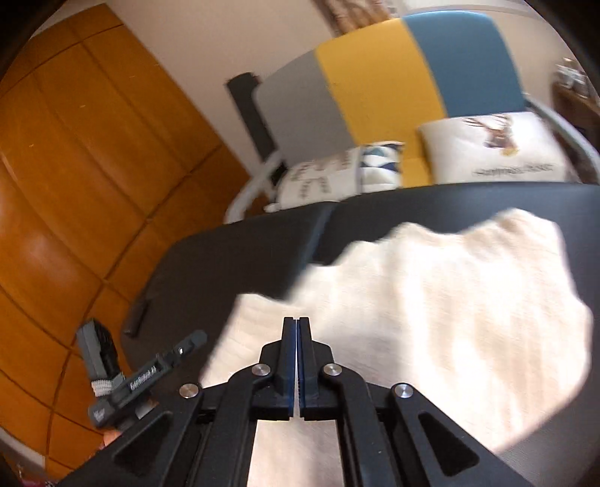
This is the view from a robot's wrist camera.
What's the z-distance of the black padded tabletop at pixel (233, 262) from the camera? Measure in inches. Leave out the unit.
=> 20.7
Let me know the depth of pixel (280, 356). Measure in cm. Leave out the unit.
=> 8.9
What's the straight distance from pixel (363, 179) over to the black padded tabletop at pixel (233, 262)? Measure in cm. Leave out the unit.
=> 43.4
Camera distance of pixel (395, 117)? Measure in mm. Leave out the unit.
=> 669
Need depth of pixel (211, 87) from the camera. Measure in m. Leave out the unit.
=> 1.043
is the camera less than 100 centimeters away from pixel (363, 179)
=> Yes
